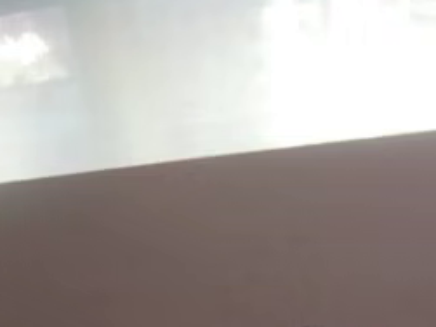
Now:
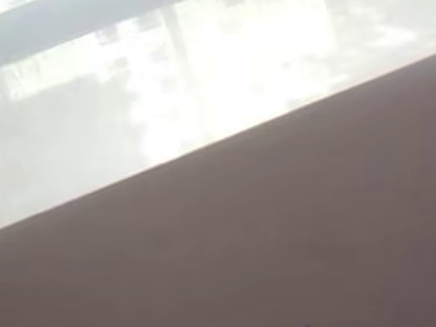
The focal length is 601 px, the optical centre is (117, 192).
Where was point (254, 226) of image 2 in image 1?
[381, 267]
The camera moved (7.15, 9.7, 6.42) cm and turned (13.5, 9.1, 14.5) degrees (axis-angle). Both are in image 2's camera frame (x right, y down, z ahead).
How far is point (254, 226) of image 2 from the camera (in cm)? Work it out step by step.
Match in image 1: (381, 267)
Lens distortion: too large to triangulate
Depth by eye ~ 39.1 cm
